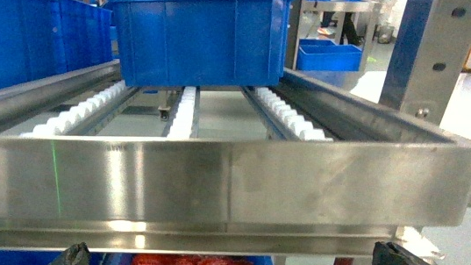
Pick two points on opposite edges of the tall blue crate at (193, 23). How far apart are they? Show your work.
Real size ≈ 32.1 cm
Opposite edges: (117, 23), (287, 23)
Size in the image = 287 − 117 = 170 px
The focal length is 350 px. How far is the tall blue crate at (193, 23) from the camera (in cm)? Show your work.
Distance from the camera = focal length × real size ÷ size in the image = 350 × 32.1 ÷ 170 = 66.1 cm
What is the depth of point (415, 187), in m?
0.261
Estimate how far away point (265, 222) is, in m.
0.277
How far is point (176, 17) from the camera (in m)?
0.661
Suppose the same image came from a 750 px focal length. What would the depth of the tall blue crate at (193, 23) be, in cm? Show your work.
Distance from the camera = focal length × real size ÷ size in the image = 750 × 32.1 ÷ 170 = 141.6 cm
